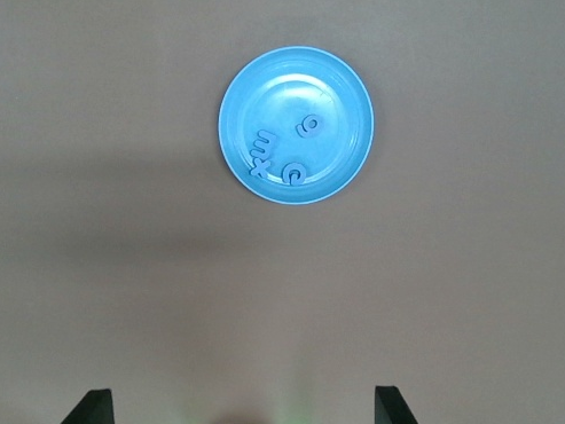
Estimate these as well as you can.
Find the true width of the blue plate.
About 19.6 cm.
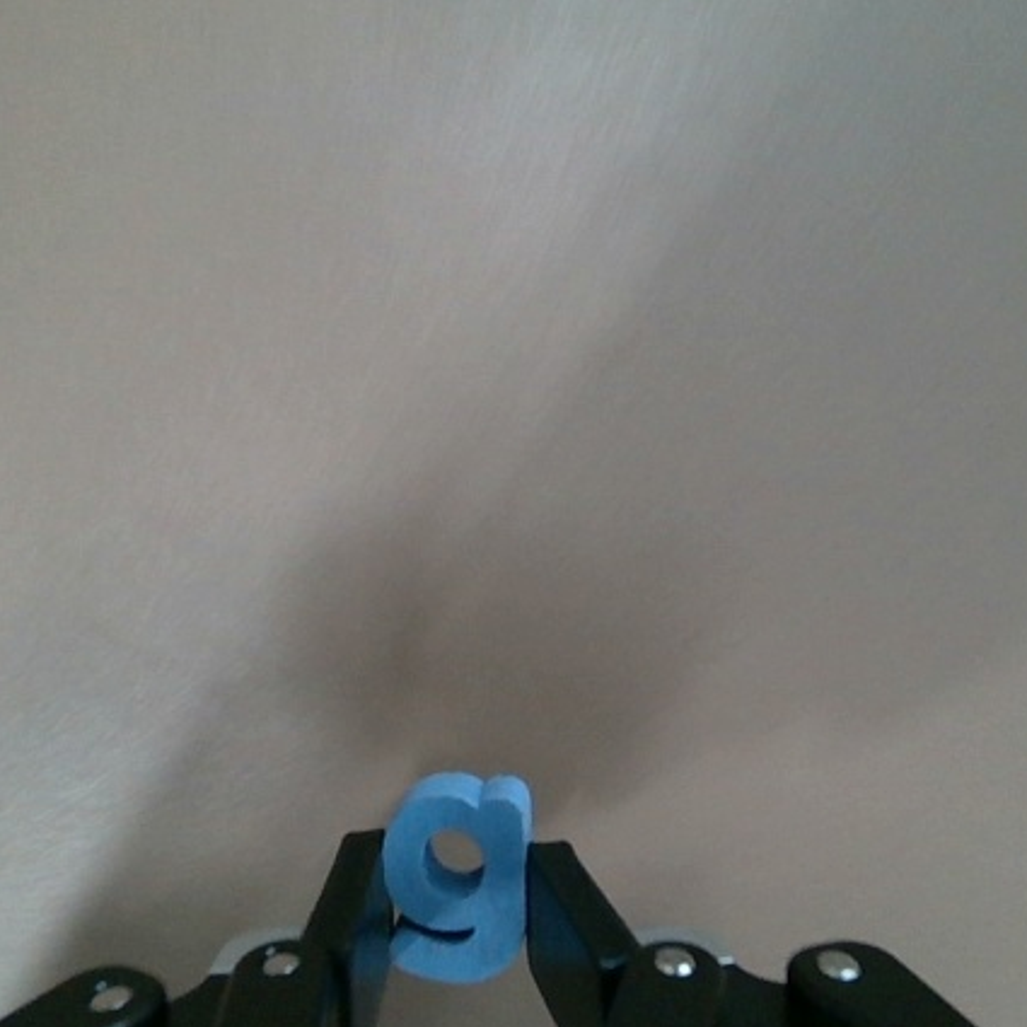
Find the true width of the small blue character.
About 2.3 cm.
